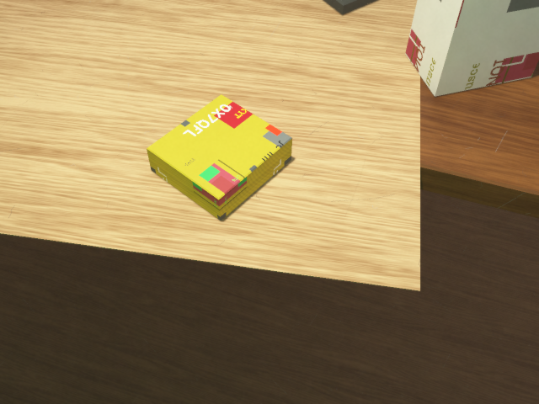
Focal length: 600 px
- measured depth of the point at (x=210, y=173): 43.3 cm
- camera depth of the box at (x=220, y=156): 44.4 cm
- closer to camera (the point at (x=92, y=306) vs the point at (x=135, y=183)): The point at (x=135, y=183)
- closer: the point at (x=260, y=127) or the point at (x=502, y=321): The point at (x=260, y=127)
